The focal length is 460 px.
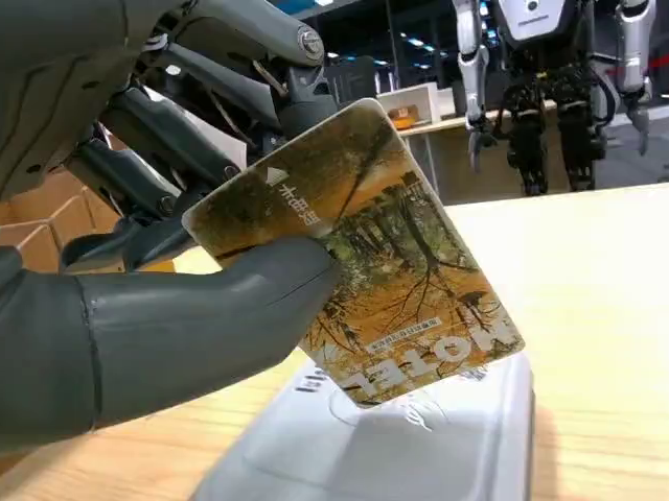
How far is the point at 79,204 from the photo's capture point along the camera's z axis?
0.767ft

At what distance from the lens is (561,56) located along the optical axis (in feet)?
5.814

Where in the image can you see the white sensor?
(398, 448)

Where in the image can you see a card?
(384,261)

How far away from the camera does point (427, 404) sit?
15.2 centimetres

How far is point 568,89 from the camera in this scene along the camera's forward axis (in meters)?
1.793

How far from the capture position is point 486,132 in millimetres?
2072
